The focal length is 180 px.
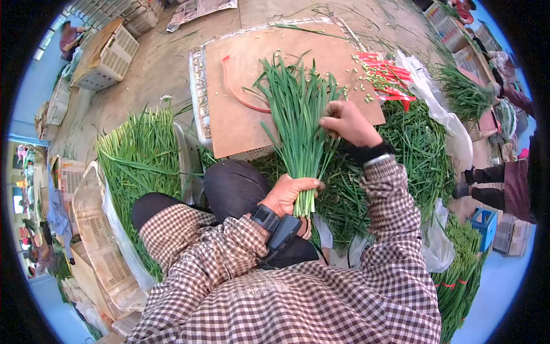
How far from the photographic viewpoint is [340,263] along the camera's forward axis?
72.4cm

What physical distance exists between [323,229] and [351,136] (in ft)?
1.759

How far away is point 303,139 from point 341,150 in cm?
31.3

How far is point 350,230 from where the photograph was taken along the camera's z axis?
678 mm

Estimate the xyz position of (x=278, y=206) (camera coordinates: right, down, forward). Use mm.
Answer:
(9, 56, 326)

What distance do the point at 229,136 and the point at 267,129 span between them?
9.4cm

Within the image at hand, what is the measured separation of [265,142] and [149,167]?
0.369m

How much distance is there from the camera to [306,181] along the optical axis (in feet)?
1.090

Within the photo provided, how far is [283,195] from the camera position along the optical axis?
32.5cm

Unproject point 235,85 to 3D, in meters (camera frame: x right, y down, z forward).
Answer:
(-0.100, -0.239, 0.411)

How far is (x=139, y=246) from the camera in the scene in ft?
1.454

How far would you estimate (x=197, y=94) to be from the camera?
0.428 m

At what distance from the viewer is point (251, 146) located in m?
0.408

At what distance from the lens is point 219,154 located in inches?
16.18

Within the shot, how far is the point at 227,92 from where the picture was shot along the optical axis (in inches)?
16.20

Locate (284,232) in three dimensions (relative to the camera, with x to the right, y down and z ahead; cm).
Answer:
(1.8, 9.9, 30.0)

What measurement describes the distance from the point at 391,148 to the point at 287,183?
45.6 cm
